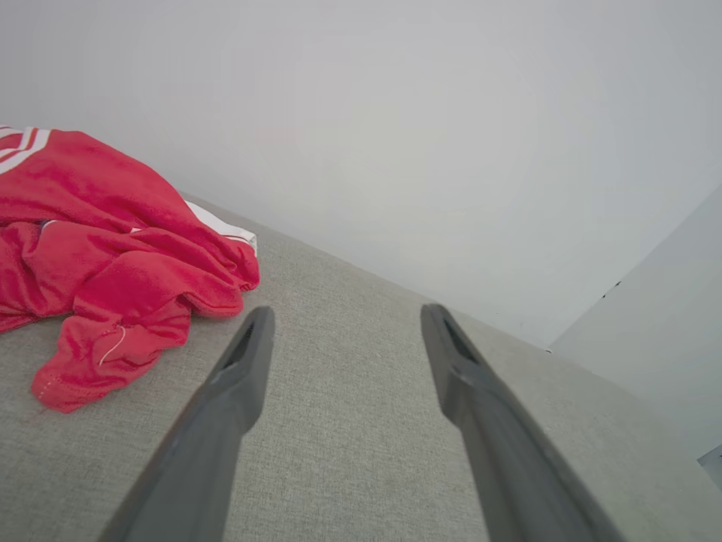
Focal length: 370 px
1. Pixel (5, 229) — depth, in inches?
7.8
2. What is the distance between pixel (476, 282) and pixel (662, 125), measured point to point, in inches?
15.4
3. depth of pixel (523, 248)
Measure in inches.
27.2
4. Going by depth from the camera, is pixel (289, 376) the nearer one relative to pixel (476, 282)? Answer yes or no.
Yes
